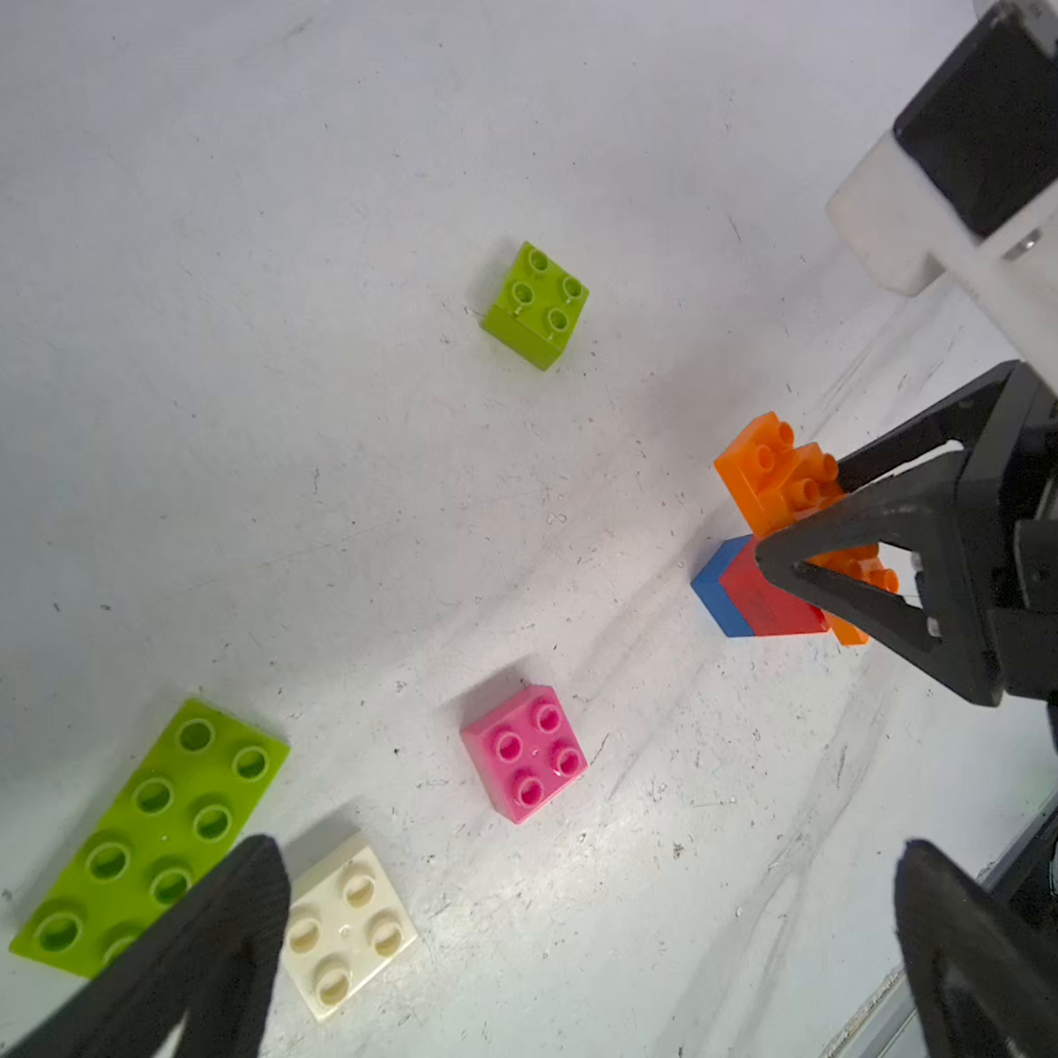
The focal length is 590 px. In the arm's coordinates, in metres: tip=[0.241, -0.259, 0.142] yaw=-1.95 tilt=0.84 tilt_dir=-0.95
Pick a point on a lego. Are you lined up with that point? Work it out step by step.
Lego: at (175, 817)
Going straight down, the gripper lands at: (405, 762)
Gap right in the image ~ -0.063 m
Gap up in the image ~ -0.007 m
Image right, in the arm's axes = (cos(yaw), sin(yaw)) = (cos(-1.95), sin(-1.95)) = (-0.370, -0.929)
Image up, in the arm's axes = (-sin(yaw), cos(yaw)) = (0.929, -0.370)
Move = gap right * image right + gap up * image up = -0.063 * (-0.370, -0.929) + (-0.007) * (0.929, -0.370) = (0.017, 0.061) m
New position = tip + move = (0.241, -0.259) + (0.017, 0.061) = (0.258, -0.198) m
Length of the move = sqrt(0.017**2 + 0.061**2) = 0.063 m
Lined up (within 0.02 m)? 0.063 >= 0.02, so no
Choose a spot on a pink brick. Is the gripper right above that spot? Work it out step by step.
Pink brick: at (522, 743)
Going straight down, the gripper lands at: (405, 762)
Gap right in the image ~ 0.032 m
Gap up in the image ~ 0.006 m
Image right, in the arm's axes = (cos(yaw), sin(yaw)) = (cos(-1.95), sin(-1.95)) = (-0.370, -0.929)
Image up, in the arm's axes = (-sin(yaw), cos(yaw)) = (0.929, -0.370)
Move = gap right * image right + gap up * image up = 0.032 * (-0.370, -0.929) + 0.006 * (0.929, -0.370) = (-0.006, -0.032) m
New position = tip + move = (0.241, -0.259) + (-0.006, -0.032) = (0.235, -0.291) m
Length of the move = sqrt((-0.006)**2 + (-0.032)**2) = 0.033 m
Lined up (within 0.02 m)? 0.033 >= 0.02, so no
